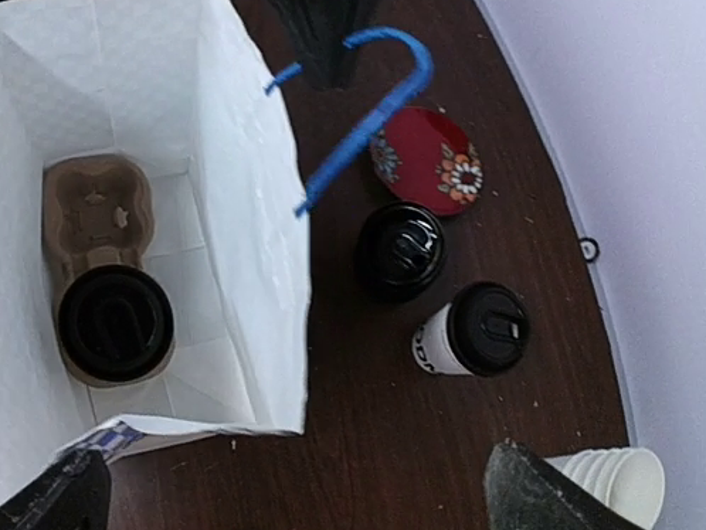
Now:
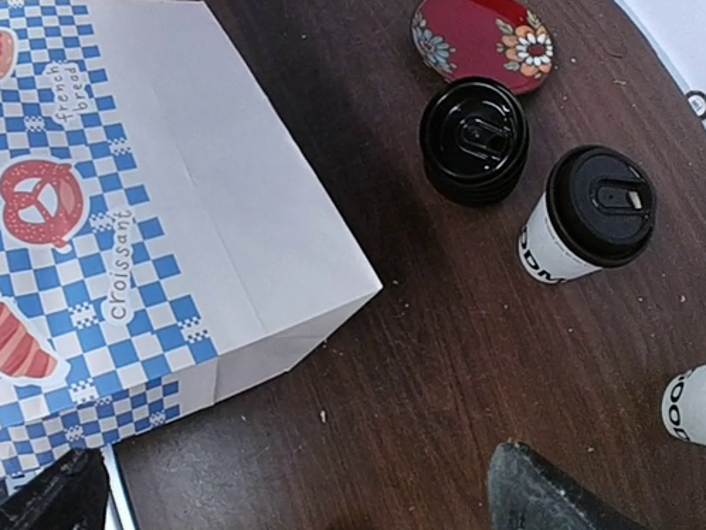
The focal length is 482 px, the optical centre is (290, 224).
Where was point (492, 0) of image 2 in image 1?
[443, 125]
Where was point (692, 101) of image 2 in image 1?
[584, 246]
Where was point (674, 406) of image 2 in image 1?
hidden
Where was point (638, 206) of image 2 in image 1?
[516, 335]
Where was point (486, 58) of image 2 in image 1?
[425, 176]
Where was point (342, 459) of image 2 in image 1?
[243, 482]
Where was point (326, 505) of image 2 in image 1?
[225, 517]
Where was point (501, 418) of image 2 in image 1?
[374, 470]
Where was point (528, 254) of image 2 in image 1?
[420, 348]
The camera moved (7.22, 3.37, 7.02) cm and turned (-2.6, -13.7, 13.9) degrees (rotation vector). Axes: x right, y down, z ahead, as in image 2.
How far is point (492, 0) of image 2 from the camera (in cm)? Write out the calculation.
Same point in image 1: (443, 125)
Lens distortion: too large to triangulate
Estimated depth ≈ 47.4 cm
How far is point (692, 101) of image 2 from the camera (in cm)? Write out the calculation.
Same point in image 1: (584, 246)
Lens distortion: too large to triangulate
Estimated depth ≈ 43.1 cm
